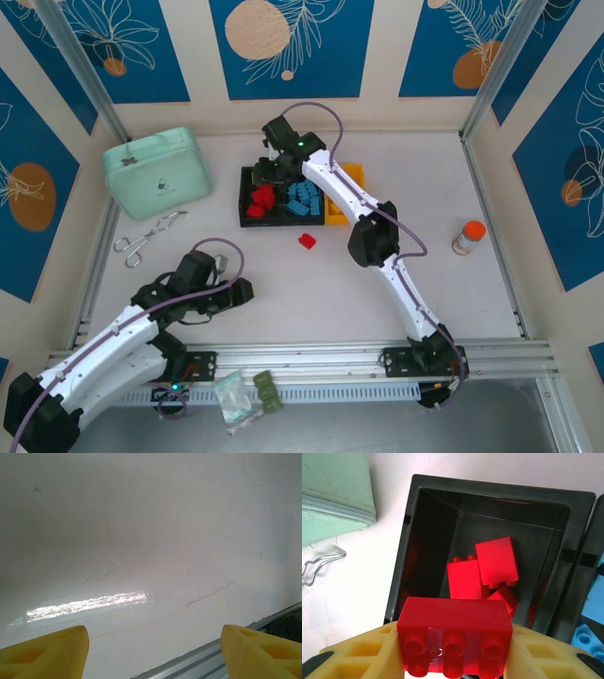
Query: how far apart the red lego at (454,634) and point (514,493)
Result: Roughly 8.9 cm.
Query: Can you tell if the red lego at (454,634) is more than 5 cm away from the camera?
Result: Yes.
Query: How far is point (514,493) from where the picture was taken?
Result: Roughly 11.2 cm.
